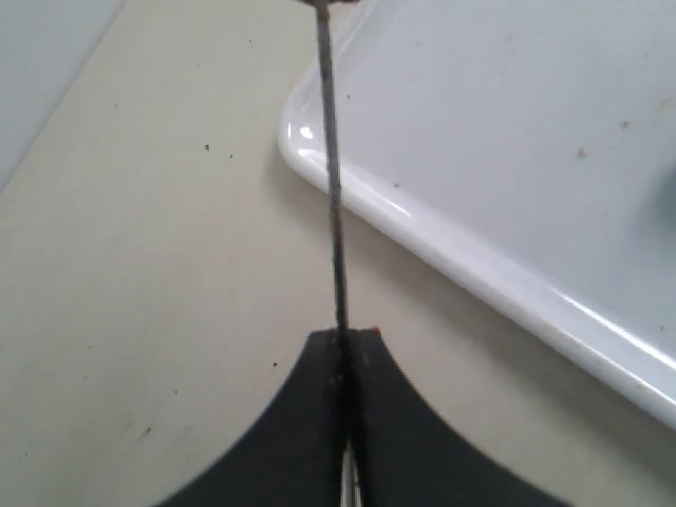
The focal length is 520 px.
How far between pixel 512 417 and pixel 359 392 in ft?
0.345

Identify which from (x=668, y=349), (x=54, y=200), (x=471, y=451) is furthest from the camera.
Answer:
(x=54, y=200)

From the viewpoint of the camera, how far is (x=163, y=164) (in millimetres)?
296

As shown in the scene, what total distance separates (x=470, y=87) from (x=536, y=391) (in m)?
0.121

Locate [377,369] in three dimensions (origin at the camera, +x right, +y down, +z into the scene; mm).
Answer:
(8, 25, 95)

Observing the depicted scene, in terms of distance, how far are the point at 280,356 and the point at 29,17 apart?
0.288 m

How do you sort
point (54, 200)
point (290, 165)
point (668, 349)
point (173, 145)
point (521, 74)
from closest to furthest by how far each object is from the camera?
point (668, 349) → point (521, 74) → point (290, 165) → point (173, 145) → point (54, 200)

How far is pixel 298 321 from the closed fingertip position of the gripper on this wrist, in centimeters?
10.4

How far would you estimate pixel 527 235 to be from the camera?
7.39 inches

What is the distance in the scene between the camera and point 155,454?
23.5 centimetres

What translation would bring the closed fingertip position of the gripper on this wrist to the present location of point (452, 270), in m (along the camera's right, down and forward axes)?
(0.041, -0.017, 0.070)

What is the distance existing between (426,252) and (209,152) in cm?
14.2

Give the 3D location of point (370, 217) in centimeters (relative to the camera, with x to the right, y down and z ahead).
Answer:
(1.4, -0.5, 21.4)

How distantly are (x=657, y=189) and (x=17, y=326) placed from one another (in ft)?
1.092

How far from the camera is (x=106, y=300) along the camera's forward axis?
28.2cm

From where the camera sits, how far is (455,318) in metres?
0.191

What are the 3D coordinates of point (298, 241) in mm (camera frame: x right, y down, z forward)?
(-17, 5, 235)

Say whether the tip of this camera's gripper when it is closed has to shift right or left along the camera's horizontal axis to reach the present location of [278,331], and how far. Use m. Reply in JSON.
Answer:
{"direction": "left", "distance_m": 0.027}

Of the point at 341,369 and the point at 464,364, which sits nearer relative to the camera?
the point at 341,369

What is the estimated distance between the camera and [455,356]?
0.187 m

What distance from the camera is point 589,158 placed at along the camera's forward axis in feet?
0.609

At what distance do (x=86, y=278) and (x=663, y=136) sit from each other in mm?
284

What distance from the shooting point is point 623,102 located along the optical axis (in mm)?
187

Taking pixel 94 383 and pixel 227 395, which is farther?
pixel 94 383

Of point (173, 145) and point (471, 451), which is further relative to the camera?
point (173, 145)

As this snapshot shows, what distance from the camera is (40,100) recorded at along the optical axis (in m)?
0.371

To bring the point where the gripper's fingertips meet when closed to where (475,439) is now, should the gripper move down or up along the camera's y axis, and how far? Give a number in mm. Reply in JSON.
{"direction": "down", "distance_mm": 38}
